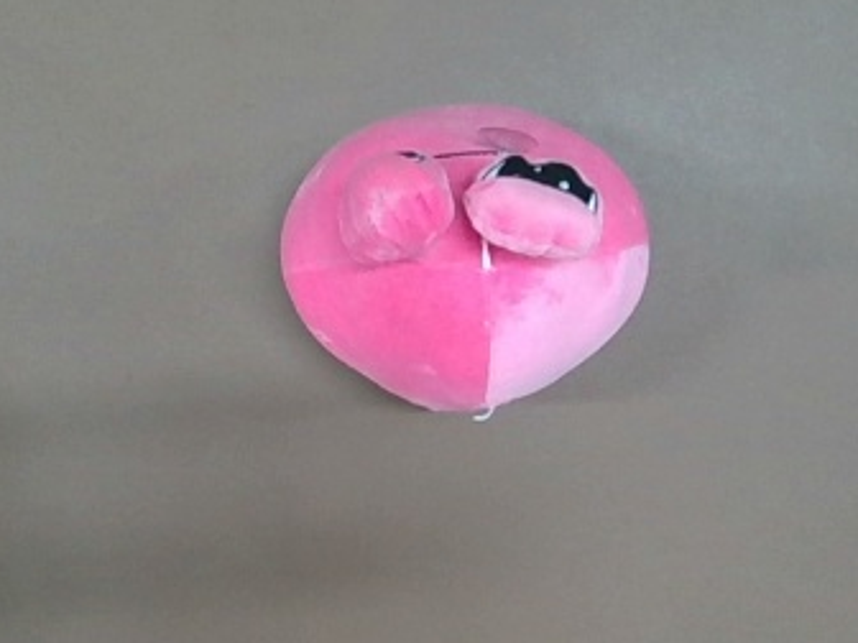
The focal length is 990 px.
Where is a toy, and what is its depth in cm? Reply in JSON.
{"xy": [466, 246], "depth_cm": 42.7}
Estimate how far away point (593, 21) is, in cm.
54.9
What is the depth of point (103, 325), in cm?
59.3
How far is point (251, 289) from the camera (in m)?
0.586
